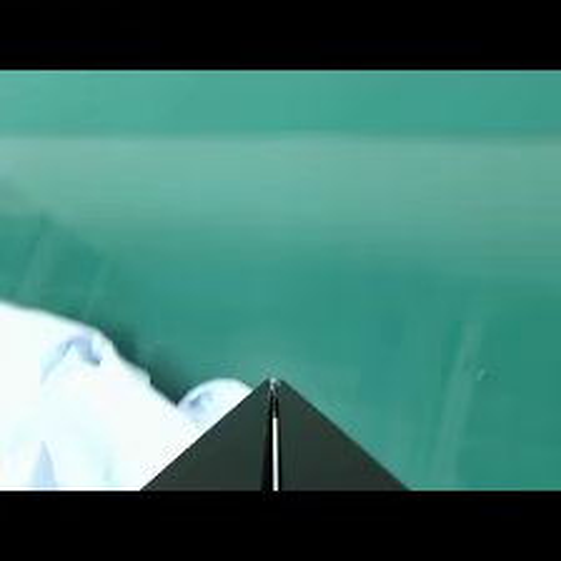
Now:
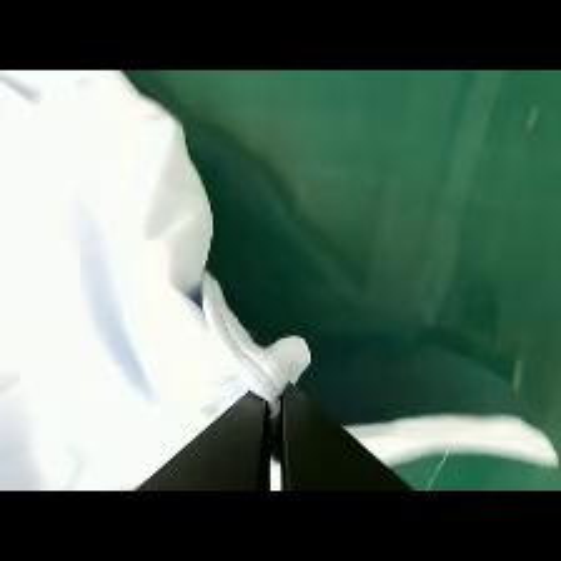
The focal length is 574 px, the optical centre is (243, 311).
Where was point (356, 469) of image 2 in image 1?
on the gripper
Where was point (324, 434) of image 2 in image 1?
on the gripper
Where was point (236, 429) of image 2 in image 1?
on the gripper
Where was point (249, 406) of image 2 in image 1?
on the gripper
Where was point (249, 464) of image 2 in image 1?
on the gripper
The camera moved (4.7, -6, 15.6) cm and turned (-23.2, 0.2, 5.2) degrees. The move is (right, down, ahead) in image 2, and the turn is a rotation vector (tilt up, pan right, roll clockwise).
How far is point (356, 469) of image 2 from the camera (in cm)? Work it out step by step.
Match in image 1: it moves with the camera, so can't triangulate
Estimated depth ≈ 11.0 cm
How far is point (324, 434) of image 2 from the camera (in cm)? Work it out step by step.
Match in image 1: it moves with the camera, so can't triangulate
Estimated depth ≈ 12.6 cm
